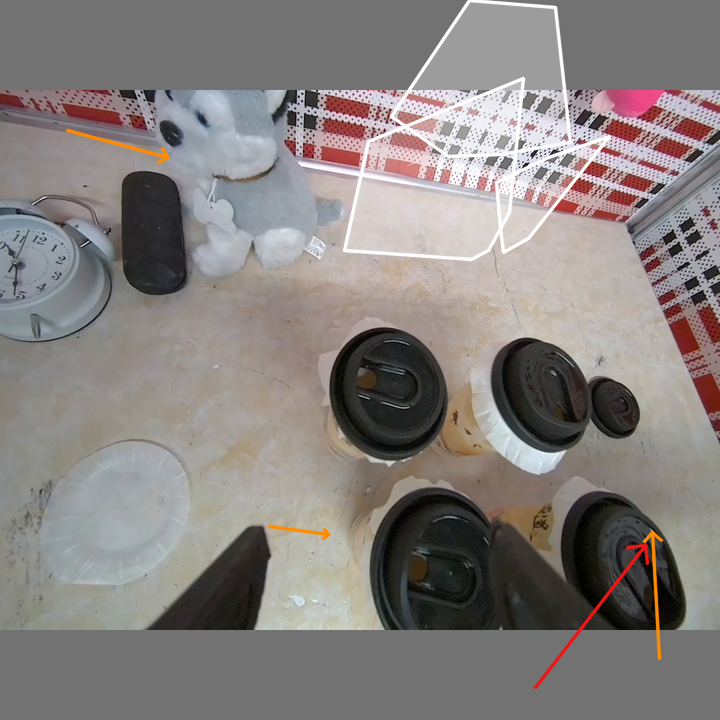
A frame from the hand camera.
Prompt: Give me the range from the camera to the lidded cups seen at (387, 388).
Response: around 21.8 cm

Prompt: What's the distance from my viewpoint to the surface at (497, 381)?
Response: around 24.3 cm

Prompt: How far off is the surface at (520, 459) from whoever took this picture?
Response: around 23.3 cm

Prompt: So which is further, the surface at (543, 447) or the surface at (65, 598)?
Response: the surface at (65, 598)

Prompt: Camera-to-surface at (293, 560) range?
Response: around 32.9 cm

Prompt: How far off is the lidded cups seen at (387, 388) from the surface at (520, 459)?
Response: around 11.5 cm

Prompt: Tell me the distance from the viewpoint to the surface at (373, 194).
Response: around 53.6 cm

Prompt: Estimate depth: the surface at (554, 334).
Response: around 51.2 cm

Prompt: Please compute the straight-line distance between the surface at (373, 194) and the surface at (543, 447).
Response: around 45.7 cm

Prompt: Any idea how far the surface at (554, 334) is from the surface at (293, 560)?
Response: around 49.1 cm

